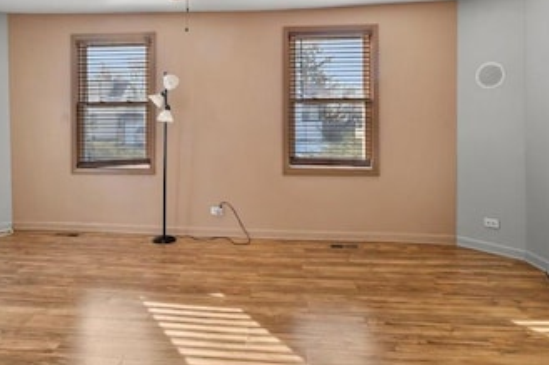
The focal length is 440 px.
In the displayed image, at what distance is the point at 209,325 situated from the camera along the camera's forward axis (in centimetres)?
295

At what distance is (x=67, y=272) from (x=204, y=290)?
1262 millimetres

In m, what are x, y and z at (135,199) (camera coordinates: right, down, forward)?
(-1.63, 0.18, 4.98)

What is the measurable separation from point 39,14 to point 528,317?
210 inches

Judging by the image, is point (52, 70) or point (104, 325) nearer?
point (104, 325)

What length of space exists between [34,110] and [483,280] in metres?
4.80

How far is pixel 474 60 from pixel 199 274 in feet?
11.2

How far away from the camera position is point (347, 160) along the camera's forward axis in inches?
197

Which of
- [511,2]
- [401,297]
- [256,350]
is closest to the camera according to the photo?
[256,350]

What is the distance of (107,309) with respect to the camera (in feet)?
10.2

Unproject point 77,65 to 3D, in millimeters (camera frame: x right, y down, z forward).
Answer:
(-2299, -1356, 4711)

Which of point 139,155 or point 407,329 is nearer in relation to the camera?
point 407,329

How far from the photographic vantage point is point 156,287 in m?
3.55

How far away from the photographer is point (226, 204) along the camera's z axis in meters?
5.02

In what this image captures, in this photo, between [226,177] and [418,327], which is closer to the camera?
[418,327]

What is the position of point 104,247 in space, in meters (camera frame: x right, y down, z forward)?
(-1.79, 0.66, 4.49)

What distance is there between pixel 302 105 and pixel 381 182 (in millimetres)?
1180

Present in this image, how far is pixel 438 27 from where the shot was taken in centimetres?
467

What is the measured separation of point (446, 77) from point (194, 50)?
2716mm

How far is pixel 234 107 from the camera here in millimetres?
4860

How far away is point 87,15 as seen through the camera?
463 centimetres

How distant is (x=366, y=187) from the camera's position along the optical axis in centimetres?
498

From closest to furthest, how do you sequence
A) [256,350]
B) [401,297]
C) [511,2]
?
[256,350]
[401,297]
[511,2]
